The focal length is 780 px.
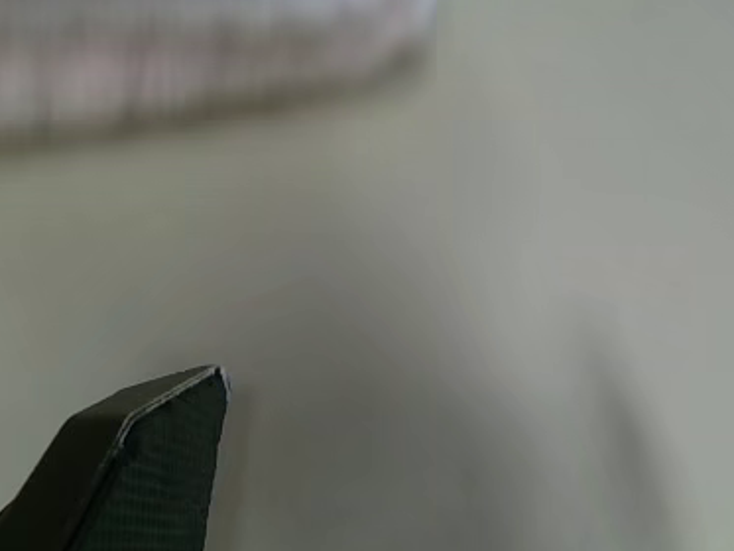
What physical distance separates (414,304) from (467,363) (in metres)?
0.015

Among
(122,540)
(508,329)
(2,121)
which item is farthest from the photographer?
(508,329)

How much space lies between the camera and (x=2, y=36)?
4.65 inches

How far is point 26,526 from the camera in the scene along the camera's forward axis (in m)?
0.063

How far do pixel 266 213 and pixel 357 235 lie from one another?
1.8 cm

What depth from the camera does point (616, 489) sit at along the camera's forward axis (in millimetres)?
151

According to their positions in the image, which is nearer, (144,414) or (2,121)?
(144,414)

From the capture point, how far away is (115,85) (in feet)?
0.414

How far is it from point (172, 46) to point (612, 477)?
0.115 m

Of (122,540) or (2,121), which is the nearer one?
(122,540)

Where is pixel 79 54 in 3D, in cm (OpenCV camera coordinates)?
(-4.3, -3.3, 12.4)

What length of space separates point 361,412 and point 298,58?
6.7 cm

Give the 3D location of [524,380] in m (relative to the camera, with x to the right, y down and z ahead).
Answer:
(0.031, 0.021, 0.151)

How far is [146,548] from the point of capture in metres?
0.072

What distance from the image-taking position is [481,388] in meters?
0.145

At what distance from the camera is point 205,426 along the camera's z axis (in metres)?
0.090

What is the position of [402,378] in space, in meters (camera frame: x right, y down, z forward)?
(0.006, 0.018, 0.135)

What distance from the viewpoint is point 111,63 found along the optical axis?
127 millimetres

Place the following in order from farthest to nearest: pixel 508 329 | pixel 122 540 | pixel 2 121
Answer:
1. pixel 508 329
2. pixel 2 121
3. pixel 122 540

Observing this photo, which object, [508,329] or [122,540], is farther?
[508,329]

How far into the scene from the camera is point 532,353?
155 mm

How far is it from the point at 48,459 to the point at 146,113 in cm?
7.2

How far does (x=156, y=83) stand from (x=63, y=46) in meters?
0.014
